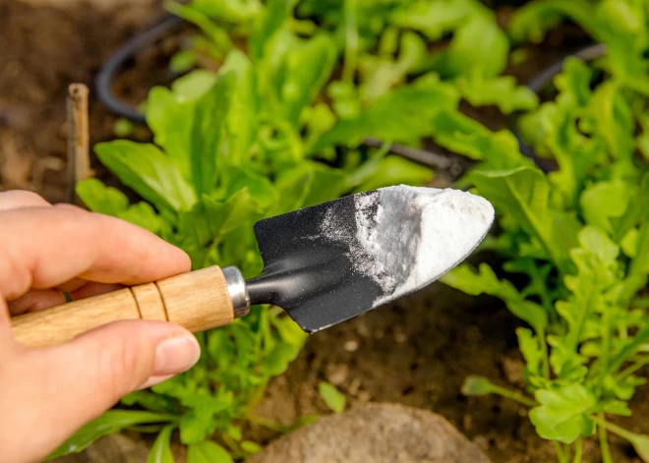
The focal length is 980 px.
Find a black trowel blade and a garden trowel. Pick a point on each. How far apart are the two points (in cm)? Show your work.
Black trowel blade: pixel (323, 261), depth ~ 31.6 cm
Garden trowel: pixel (299, 268), depth ~ 31.5 cm
Gap in the image plane ~ 0.8 cm
Depth gap = 31.6 - 31.5 = 0.1 cm
Straight-line distance = sqrt(gap in the image plane**2 + depth gap**2) = sqrt(0.8**2 + 0.1**2) = 0.8 cm
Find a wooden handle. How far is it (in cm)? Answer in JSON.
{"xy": [134, 304], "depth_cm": 29.0}
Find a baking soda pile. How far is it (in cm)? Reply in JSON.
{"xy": [411, 234], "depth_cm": 30.6}
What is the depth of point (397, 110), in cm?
42.4
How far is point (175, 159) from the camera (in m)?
0.403
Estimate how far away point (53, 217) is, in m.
0.288
